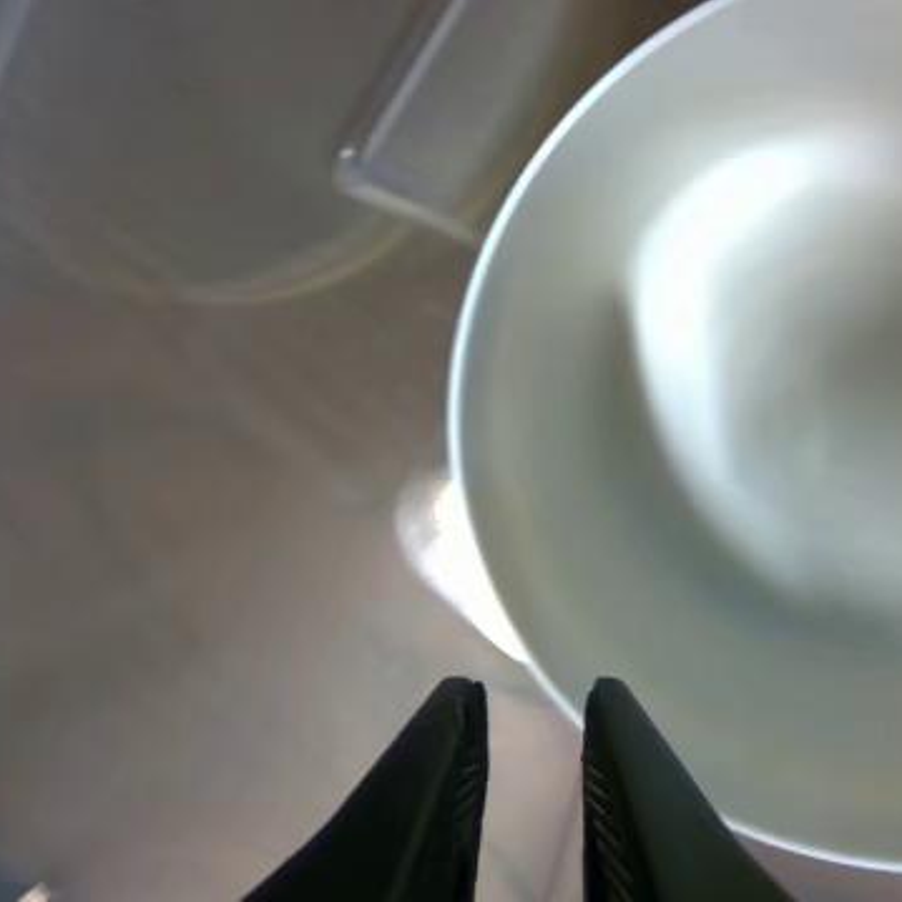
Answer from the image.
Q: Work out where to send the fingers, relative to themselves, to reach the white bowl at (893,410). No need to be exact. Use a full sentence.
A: Relative to the gripper's fingertips, the white bowl at (893,410) is positioned 7 centimeters right, 1 centimeter up and 8 centimeters forward.
